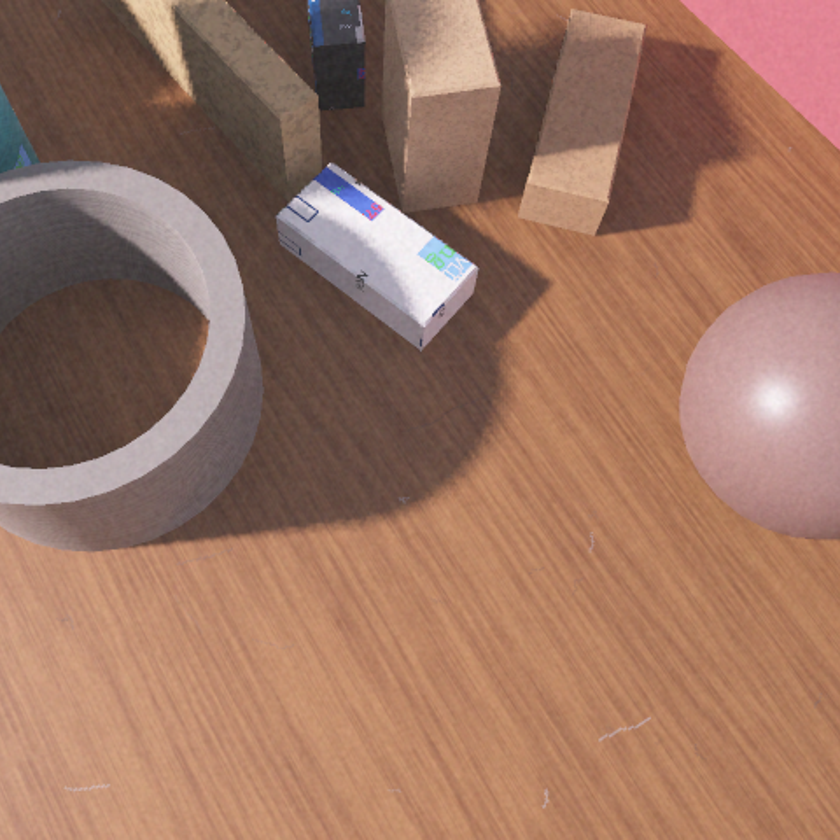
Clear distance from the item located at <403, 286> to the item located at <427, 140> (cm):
0.8
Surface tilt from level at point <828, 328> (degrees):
23
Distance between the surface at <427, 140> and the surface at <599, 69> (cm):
6.9
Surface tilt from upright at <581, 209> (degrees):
0
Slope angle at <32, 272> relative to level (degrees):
90
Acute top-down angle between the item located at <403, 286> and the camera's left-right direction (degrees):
39
